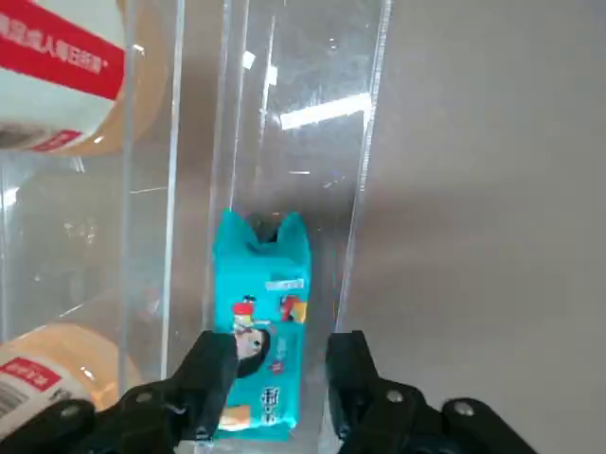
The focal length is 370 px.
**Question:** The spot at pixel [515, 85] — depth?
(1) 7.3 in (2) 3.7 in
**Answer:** 1

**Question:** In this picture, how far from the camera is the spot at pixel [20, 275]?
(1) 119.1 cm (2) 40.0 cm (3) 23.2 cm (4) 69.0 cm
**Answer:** 3

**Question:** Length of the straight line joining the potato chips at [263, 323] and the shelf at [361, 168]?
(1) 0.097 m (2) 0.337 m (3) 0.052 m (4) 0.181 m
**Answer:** 1

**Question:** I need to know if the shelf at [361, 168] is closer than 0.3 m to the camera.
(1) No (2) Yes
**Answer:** 2

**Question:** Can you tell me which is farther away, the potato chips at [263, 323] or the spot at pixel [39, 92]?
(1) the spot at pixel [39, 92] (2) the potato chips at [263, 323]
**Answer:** 2

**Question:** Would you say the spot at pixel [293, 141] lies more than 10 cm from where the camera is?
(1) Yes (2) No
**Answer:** 1

